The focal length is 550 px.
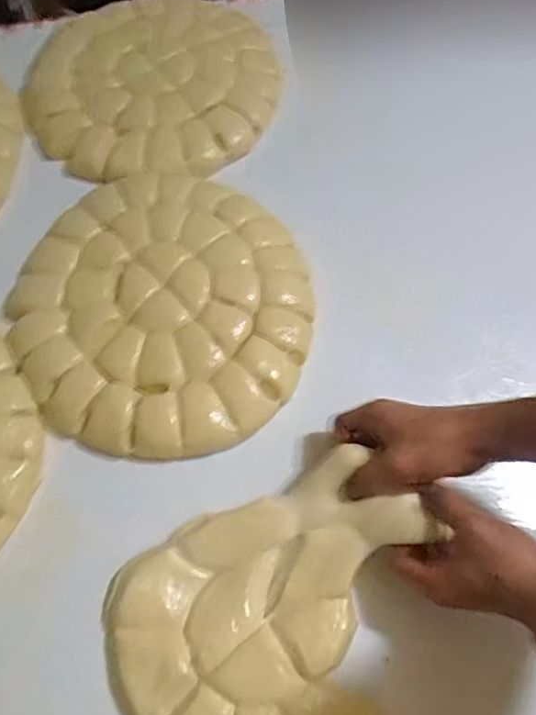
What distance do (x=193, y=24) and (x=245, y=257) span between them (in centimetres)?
38.8

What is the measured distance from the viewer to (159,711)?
43.9 cm

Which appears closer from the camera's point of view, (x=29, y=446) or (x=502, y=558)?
(x=502, y=558)

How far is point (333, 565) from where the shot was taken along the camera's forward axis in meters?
0.48

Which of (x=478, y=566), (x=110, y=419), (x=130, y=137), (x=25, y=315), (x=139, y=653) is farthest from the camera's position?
(x=130, y=137)

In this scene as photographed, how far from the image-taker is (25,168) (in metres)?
0.65

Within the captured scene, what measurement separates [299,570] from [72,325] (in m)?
0.33

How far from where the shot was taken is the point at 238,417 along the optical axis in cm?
53.8

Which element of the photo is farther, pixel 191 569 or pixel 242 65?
pixel 242 65

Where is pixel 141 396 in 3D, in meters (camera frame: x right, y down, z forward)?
(-0.124, 0.038, 0.539)

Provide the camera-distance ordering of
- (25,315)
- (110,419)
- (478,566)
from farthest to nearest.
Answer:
(25,315) > (110,419) > (478,566)

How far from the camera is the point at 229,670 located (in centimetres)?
45.5

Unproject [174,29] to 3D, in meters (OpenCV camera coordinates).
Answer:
(-0.127, -0.445, 0.744)

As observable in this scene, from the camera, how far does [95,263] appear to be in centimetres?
59.3

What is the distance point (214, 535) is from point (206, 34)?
656 mm

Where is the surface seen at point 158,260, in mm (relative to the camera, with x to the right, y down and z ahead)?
(-117, -104, 588)

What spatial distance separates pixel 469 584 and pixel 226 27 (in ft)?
2.43

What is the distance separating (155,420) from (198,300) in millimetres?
131

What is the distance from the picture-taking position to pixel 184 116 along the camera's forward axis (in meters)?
0.68

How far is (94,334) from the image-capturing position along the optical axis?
56.4cm

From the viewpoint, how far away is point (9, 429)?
1.735ft

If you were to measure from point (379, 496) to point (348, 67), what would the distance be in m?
0.45

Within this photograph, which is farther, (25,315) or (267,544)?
(25,315)
